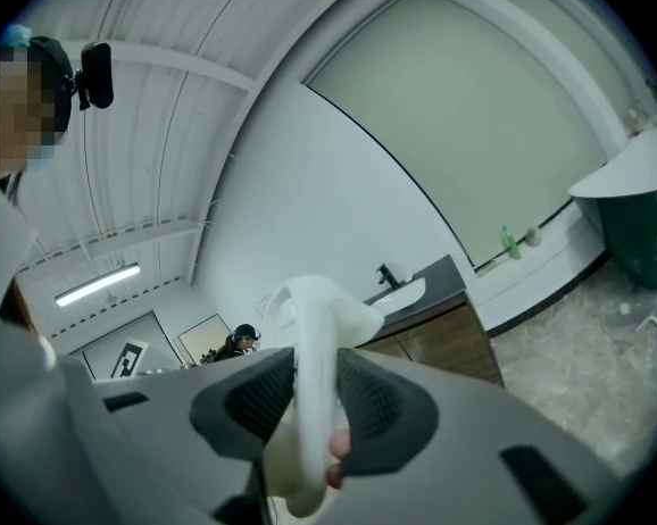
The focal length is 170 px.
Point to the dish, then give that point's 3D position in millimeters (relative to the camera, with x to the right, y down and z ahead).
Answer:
(310, 367), at (-11, 68, 100)

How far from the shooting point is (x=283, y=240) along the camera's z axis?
1501 millimetres

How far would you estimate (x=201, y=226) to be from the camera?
76.15 inches

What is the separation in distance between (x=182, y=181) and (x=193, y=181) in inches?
5.13

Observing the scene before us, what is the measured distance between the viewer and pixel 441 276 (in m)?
0.769

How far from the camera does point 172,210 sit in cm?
154.2

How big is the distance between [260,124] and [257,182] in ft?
1.792

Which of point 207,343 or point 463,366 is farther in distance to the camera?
point 207,343

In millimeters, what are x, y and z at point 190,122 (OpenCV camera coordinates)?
(-1154, -1202, 940)

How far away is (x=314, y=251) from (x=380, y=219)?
0.578 metres

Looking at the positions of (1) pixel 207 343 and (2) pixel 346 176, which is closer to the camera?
(2) pixel 346 176

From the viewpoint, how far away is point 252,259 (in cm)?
179.0

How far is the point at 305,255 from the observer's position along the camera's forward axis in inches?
56.71

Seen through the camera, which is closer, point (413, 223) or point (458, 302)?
point (458, 302)

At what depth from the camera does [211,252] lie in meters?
2.239

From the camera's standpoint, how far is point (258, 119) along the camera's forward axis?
122.0 centimetres

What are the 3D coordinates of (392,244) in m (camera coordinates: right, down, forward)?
(0.419, -0.114, 1.086)

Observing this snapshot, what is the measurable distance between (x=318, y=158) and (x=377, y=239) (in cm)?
71.3
